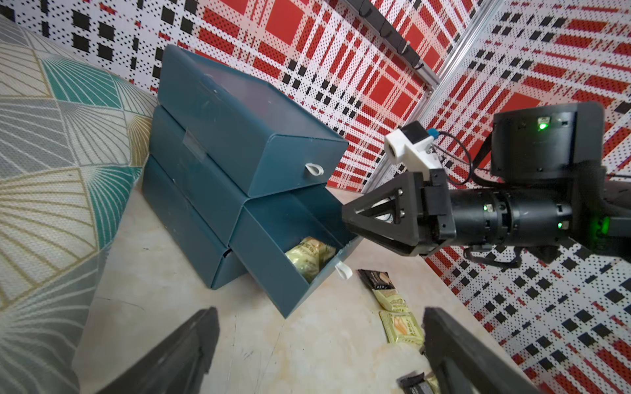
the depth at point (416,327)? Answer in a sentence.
Point (416,327) is at a depth of 16.8 inches.
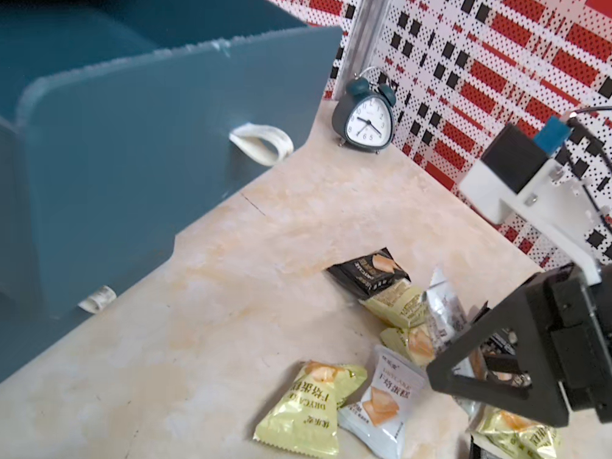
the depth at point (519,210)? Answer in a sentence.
Point (519,210) is at a depth of 8.3 inches.
